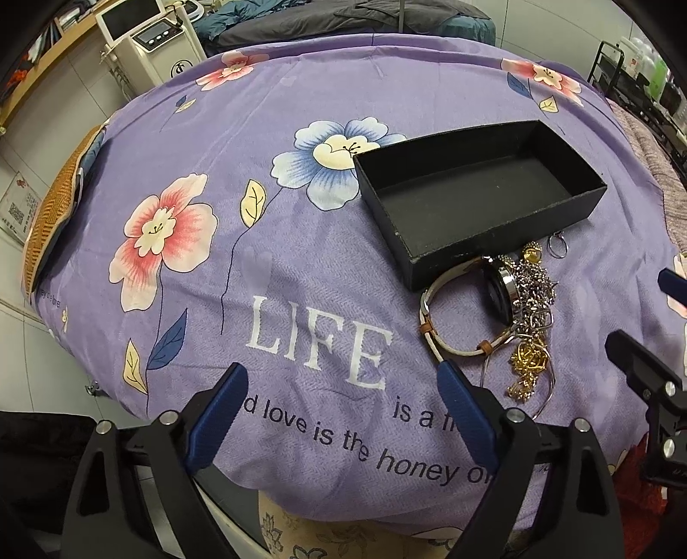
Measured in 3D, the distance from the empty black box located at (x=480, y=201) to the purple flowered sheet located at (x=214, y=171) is 0.267 m.
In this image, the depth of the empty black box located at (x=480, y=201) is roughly 0.181 m.
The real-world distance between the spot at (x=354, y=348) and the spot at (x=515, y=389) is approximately 0.105 m.
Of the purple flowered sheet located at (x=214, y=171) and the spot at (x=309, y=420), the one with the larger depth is the purple flowered sheet located at (x=214, y=171).
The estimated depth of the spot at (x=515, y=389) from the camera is 0.127 m.
